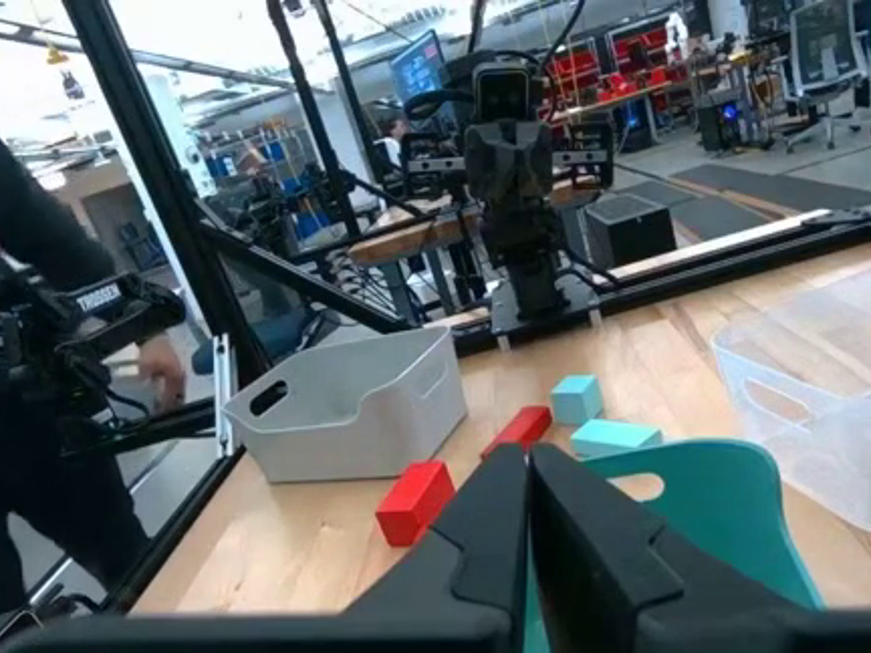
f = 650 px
side-to-side offset of the cyan block @ [575, 396] from fingertips
[millimetres]
Answer: 69 mm to the right
how far to strafe and how far to raise or lower to aim at the red block @ [422, 492]
[millimetres]
Answer: 45 mm to the left, 183 mm down
How far should the end effector advance along its axis to be level with the cyan block @ [575, 396] (millimetres)?
Answer: 367 mm
